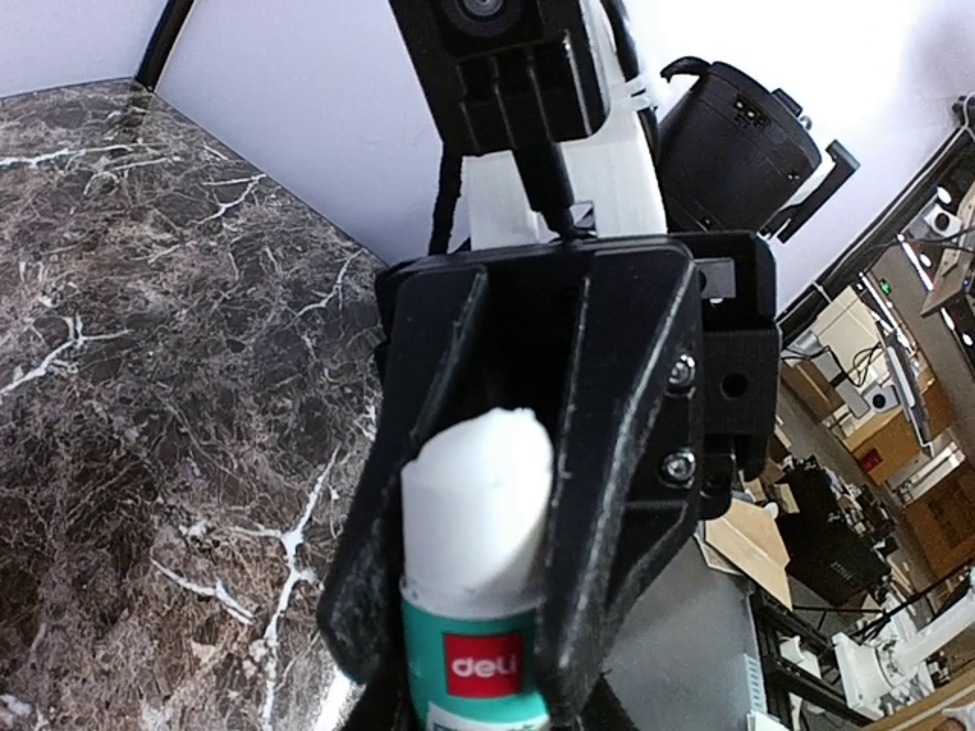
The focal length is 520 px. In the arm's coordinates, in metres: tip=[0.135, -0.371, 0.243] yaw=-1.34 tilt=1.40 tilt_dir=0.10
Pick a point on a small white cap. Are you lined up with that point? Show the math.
Small white cap: pixel (479, 480)
Where the gripper would land, going straight down: (487, 644)
Offset right in the image ≈ -0.033 m
Offset up in the image ≈ -0.004 m
Image right, in the arm's axes = (cos(yaw), sin(yaw)) = (cos(-1.34), sin(-1.34)) = (0.229, -0.973)
Image up, in the arm's axes = (-sin(yaw), cos(yaw)) = (0.973, 0.229)
Move = offset right × image right + offset up × image up = -0.033 × (0.229, -0.973) + (-0.004) × (0.973, 0.229) = (-0.011, 0.031) m
Goal = tip + move = (0.135, -0.371) + (-0.011, 0.031) = (0.124, -0.340) m
Length of the move = √((-0.011)² + 0.031²) = 0.033 m
Lined up (within 0.02 m)? 0.033 ≥ 0.02, so no
